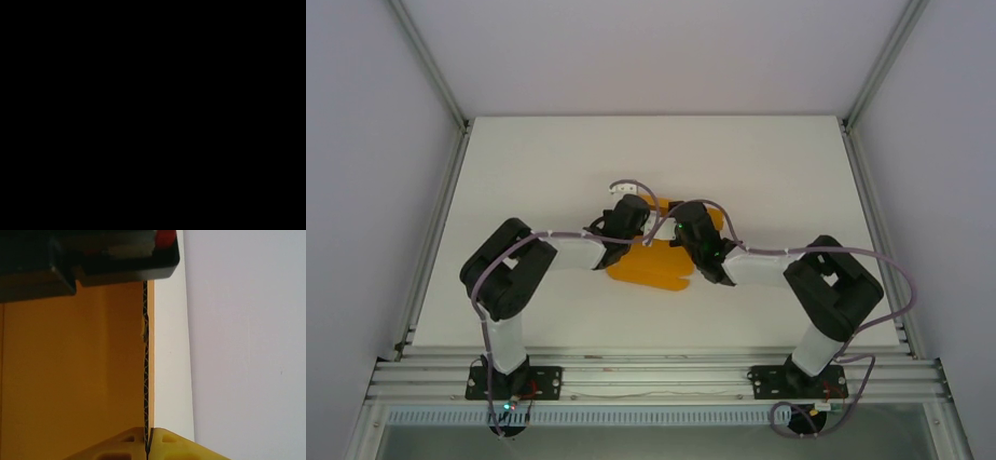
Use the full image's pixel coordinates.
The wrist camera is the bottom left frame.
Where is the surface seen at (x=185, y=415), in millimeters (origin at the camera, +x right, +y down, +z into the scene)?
(68, 144, 468)

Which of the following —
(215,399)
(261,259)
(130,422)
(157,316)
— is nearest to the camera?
(130,422)

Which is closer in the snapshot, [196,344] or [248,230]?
[248,230]

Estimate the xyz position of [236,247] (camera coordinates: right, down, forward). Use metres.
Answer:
(0.154, -0.180, 0.435)

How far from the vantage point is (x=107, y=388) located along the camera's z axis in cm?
13.2

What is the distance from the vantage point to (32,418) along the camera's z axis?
5.55 inches

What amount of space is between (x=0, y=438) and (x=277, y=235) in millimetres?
477

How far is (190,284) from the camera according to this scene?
0.486m

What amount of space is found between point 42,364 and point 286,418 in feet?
1.501

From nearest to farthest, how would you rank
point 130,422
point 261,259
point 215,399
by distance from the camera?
point 130,422 < point 261,259 < point 215,399

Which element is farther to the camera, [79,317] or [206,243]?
[206,243]

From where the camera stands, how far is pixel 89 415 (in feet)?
0.438

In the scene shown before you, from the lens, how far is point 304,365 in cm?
41.0

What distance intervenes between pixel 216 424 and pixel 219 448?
0.059 meters

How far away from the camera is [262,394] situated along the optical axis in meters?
0.449

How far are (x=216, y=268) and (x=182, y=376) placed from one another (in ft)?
0.723

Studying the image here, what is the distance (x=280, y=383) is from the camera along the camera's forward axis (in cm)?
43.1

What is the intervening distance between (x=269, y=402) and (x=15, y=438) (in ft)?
1.448

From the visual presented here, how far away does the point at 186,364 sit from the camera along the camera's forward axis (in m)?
0.480

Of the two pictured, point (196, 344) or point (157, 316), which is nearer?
point (157, 316)

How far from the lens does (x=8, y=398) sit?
144 mm

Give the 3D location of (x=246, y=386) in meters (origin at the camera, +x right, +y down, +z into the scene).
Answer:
(0.188, 0.083, 0.461)

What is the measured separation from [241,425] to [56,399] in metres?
0.442
